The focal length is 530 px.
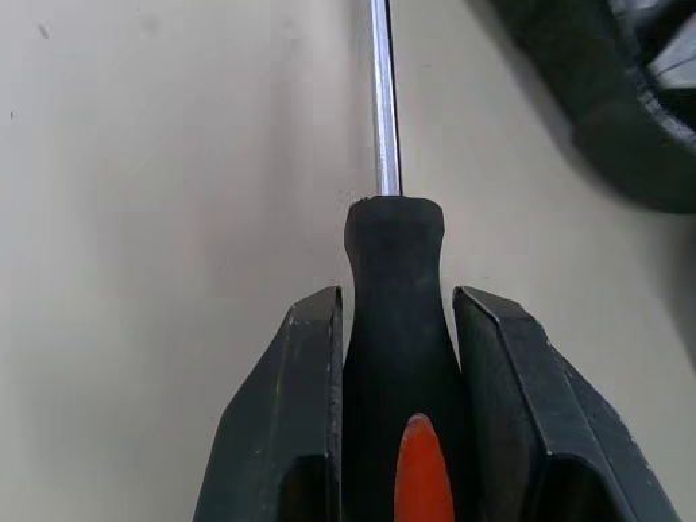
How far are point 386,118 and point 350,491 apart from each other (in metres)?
0.075

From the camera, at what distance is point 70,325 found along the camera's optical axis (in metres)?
0.094

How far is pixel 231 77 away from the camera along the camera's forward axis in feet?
0.375

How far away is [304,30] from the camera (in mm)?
121

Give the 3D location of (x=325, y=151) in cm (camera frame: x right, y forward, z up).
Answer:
(-0.5, 11.4, 2.3)

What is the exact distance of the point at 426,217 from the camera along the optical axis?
9.3 cm

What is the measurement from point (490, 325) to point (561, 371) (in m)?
0.015

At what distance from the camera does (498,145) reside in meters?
0.122

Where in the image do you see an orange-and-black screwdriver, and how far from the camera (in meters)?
[393,243], 0.090 meters

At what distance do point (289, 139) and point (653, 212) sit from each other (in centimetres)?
8.6

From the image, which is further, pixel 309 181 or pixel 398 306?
pixel 309 181

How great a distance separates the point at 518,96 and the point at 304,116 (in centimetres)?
5.2

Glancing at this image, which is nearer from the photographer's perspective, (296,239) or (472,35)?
(296,239)

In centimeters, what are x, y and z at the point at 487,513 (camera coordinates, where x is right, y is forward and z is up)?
(2.0, 7.4, -3.6)

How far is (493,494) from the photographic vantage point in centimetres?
7.2

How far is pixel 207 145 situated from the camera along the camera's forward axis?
10.9cm

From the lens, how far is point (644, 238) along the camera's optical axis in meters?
0.121

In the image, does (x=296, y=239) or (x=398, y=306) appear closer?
(x=398, y=306)
